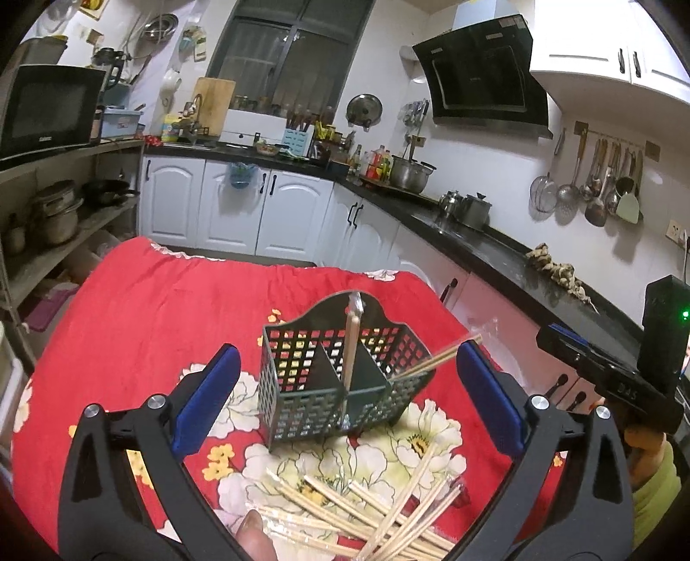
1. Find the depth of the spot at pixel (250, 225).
1.602 m
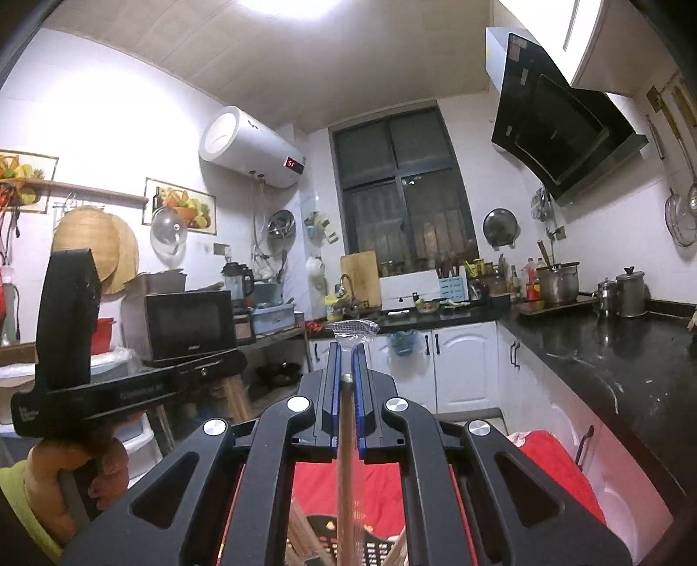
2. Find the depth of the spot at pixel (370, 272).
2.242 m
